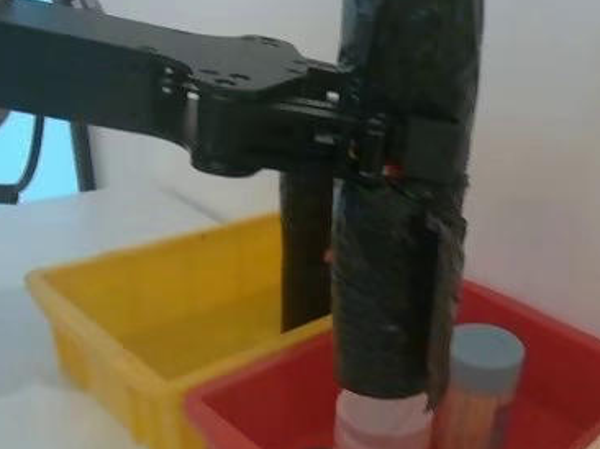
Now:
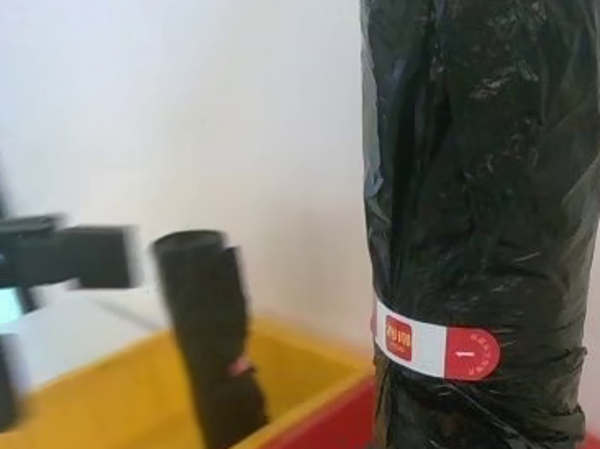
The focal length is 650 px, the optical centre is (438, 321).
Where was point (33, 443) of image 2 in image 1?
[138, 291]
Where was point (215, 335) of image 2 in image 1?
[320, 221]
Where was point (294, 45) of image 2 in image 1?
out of view
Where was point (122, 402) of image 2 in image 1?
[211, 272]
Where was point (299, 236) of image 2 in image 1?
hidden
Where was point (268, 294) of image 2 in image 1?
hidden
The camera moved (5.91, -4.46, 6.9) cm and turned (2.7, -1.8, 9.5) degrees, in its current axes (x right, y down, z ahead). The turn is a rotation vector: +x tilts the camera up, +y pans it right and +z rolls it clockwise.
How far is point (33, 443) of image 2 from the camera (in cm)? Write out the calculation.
Match in image 1: (138, 291)
Lens distortion: small
With the camera's turn undone = (138, 291) rotated by (-2.7, 1.8, -9.5) degrees = (164, 369)
Parallax in x = 164 - 33 = 131 px
Pixels from centre = 164 - 438 = -274 px
Depth = (focal length * move right - pixels from centre * move ahead) / parallax = (650 * 5.91 - (-274) * 6.9) / 131 = (3841.5 - (-1890.6)) / 131 = 5732.1 / 131 = 43.8 cm
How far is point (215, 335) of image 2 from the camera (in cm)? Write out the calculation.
Match in image 1: (320, 221)
Lens distortion: small
With the camera's turn undone = (320, 221) rotated by (-2.7, 1.8, -9.5) degrees = (329, 271)
Parallax in x = 329 - 215 = 114 px
Pixels from centre = 329 - 438 = -109 px
Depth = (focal length * move right - pixels from centre * move ahead) / parallax = (650 * 5.91 - (-109) * 6.9) / 114 = (3841.5 - (-752.1)) / 114 = 4593.6 / 114 = 40.3 cm
